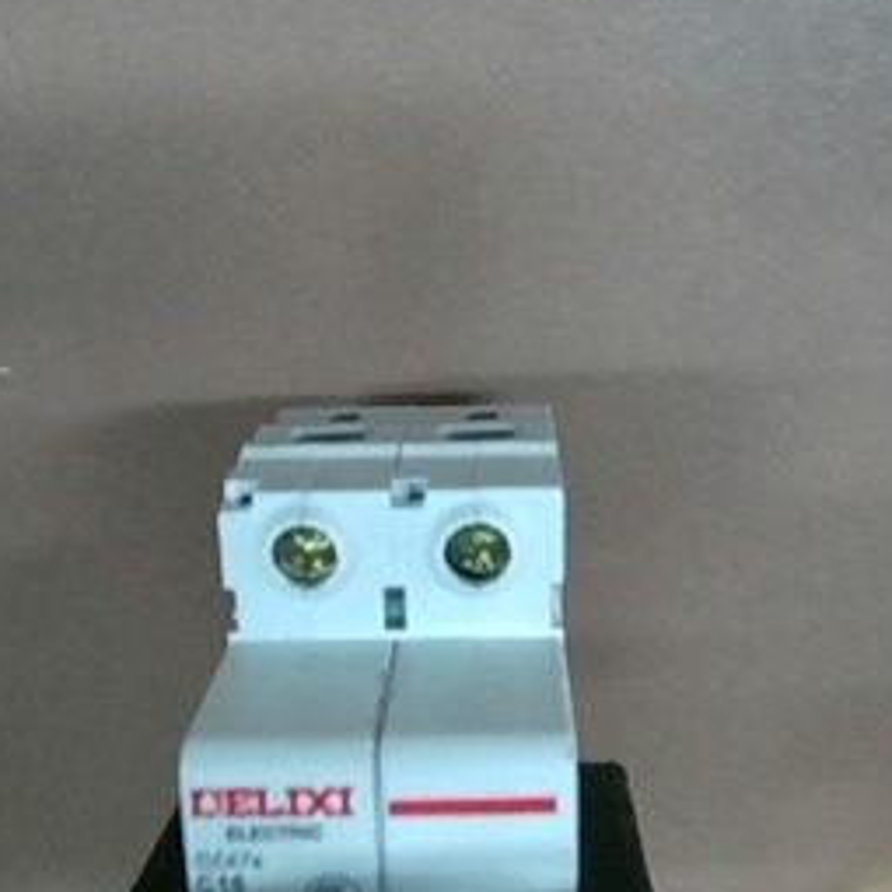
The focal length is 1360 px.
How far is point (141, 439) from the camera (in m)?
0.193
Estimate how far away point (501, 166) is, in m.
0.187
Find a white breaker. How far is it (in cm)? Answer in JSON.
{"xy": [383, 750], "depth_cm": 13.0}
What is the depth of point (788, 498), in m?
0.198
